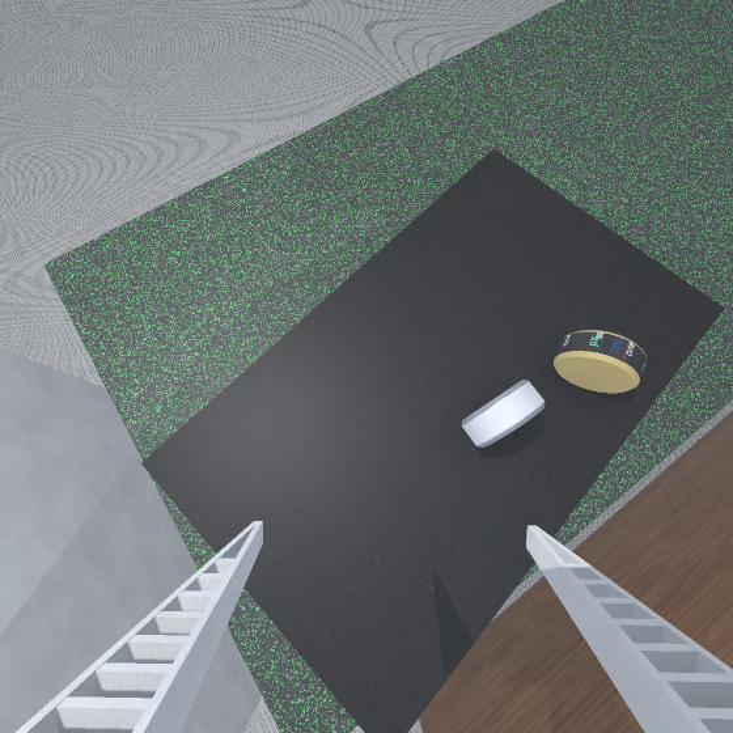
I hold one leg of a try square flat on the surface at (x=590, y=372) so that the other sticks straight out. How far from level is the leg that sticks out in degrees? 0
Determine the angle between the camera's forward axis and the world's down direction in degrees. 18
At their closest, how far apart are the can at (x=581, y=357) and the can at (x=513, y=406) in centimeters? 5
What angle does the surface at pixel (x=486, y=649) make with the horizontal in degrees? 90
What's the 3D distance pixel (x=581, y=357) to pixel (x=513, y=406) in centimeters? 10
